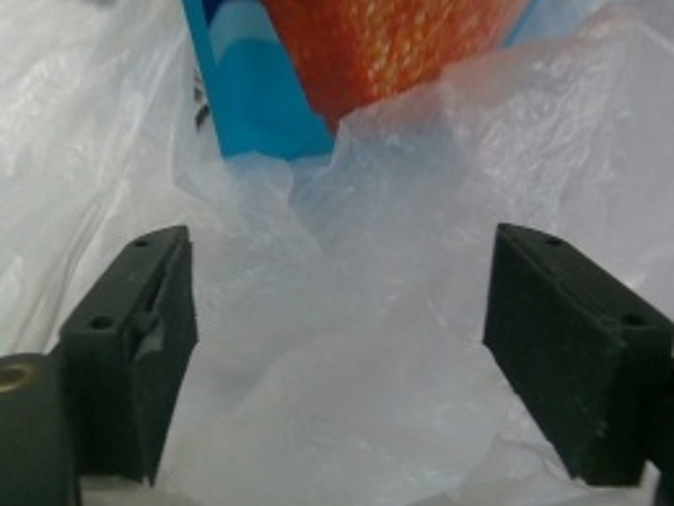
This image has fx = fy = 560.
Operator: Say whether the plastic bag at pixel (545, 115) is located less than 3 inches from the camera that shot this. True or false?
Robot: false
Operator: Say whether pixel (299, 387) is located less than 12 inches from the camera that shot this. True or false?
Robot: true
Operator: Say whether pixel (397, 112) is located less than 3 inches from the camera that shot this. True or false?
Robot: false
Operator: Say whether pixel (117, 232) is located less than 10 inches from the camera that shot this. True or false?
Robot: true
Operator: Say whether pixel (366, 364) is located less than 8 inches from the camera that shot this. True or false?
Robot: true
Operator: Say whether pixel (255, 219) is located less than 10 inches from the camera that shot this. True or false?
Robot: true
